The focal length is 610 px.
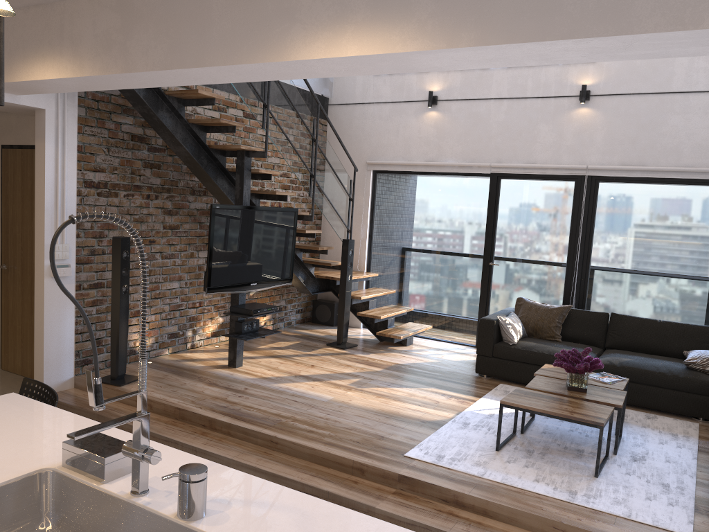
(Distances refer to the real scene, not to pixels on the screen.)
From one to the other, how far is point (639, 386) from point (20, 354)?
5.57 m

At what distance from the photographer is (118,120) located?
527 cm

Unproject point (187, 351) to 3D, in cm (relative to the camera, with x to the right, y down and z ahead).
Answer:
(-170, 77, 624)

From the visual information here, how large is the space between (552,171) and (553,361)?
7.26 ft

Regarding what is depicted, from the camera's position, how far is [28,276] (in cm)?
559

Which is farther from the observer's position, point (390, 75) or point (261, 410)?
point (390, 75)

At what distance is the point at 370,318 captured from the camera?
740 cm

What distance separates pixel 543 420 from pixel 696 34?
11.0 feet

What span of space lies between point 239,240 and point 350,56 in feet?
9.57

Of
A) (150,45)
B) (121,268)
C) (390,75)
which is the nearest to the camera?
(150,45)

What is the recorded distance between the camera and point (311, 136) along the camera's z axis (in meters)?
6.07

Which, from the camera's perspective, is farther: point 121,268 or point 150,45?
point 121,268

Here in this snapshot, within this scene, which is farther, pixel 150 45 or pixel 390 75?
pixel 390 75

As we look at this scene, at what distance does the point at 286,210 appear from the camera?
19.3ft

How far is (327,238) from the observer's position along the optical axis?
26.8ft

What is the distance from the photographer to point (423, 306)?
760cm

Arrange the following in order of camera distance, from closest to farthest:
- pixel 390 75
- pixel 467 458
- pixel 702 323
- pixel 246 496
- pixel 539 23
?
pixel 246 496 → pixel 539 23 → pixel 467 458 → pixel 702 323 → pixel 390 75

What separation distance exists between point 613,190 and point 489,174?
134 cm

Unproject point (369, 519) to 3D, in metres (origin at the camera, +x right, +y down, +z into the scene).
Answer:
(0.04, 0.68, 1.71)

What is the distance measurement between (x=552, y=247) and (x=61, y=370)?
504 cm

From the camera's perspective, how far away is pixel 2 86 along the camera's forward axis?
1.86 meters

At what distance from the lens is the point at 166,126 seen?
199 inches

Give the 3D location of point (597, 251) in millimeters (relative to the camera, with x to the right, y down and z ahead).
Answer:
(2594, -253, 6563)
